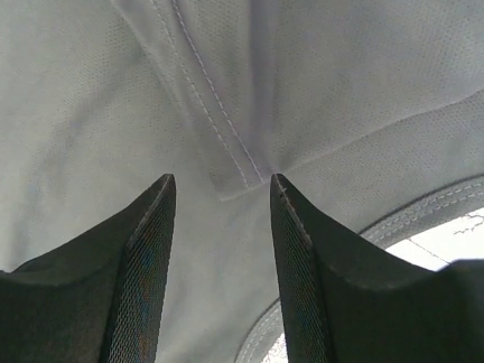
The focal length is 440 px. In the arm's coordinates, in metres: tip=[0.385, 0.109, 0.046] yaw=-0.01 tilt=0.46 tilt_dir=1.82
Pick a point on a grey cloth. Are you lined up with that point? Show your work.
Grey cloth: pixel (355, 24)
Going straight down, the gripper lands at: (232, 141)
Offset right in the image ≈ 0.043 m
Offset up in the image ≈ 0.049 m
Image right, in the arm's axes = (cos(yaw), sin(yaw)) = (cos(-0.01), sin(-0.01)) = (1.000, -0.010)
Image up, in the arm's axes = (-sin(yaw), cos(yaw)) = (0.010, 1.000)
Move = offset right × image right + offset up × image up = 0.043 × (1.000, -0.010) + 0.049 × (0.010, 1.000) = (0.043, 0.049) m
Target = tip + move = (0.385, 0.109) + (0.043, 0.049) = (0.428, 0.158) m
Distance to move = √(0.043² + 0.049²) = 0.065 m
Lined up (within 0.02 m)? 0.065 ≥ 0.02, so no
